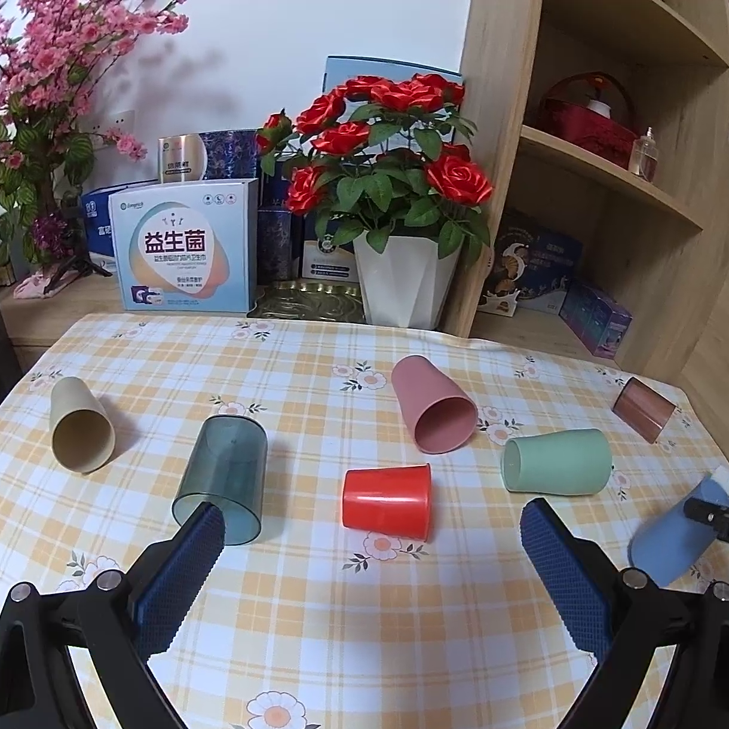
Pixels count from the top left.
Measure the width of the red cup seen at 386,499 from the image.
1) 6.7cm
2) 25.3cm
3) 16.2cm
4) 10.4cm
1

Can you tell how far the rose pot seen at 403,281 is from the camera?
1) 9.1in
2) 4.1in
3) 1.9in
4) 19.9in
4

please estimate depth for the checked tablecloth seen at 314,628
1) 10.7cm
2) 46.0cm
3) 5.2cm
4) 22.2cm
4

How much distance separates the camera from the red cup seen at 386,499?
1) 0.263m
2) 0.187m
1

